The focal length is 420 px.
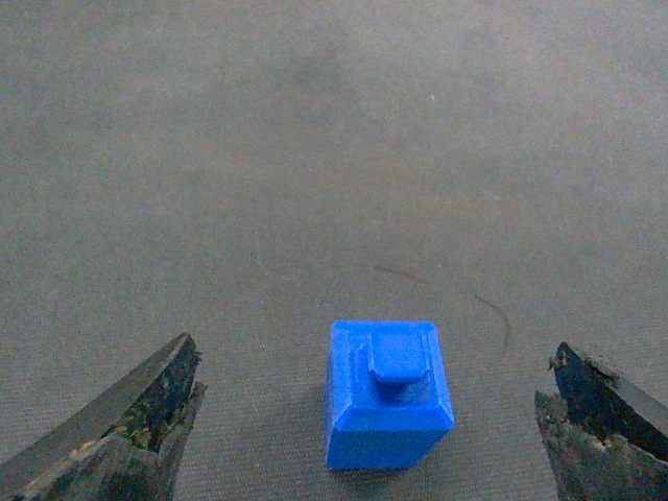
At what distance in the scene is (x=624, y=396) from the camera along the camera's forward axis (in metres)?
0.079

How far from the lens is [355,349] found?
0.548 ft

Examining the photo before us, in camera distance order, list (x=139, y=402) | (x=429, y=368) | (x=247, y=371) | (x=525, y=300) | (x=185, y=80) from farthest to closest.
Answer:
(x=185, y=80) > (x=525, y=300) > (x=247, y=371) > (x=429, y=368) > (x=139, y=402)

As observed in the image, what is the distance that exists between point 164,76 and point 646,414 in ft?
1.594

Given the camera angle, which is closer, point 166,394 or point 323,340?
point 166,394

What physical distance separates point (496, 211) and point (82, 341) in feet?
0.995

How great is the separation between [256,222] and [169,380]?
232 millimetres

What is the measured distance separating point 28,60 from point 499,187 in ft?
1.595

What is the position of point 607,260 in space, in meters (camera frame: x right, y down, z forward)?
(0.199, -0.001, 0.317)

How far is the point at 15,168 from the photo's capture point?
12.91 inches

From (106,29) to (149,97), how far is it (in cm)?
17.1

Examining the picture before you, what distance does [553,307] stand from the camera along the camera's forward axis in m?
0.283

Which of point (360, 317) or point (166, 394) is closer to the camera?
point (166, 394)

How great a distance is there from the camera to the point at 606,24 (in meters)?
0.655

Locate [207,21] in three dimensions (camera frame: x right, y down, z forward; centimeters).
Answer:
(-17.3, -30.5, 53.1)

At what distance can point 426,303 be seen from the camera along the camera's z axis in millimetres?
276

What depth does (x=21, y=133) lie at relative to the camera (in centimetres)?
35.7

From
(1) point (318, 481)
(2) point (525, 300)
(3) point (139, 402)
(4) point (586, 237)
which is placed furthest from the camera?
(4) point (586, 237)

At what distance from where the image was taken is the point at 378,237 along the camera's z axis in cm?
31.0

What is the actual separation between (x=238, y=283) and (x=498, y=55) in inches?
18.73

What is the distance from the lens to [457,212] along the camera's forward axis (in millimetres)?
337

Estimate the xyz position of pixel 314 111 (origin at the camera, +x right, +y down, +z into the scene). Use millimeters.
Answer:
(-29, -149, 418)

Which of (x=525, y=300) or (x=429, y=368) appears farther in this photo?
(x=525, y=300)
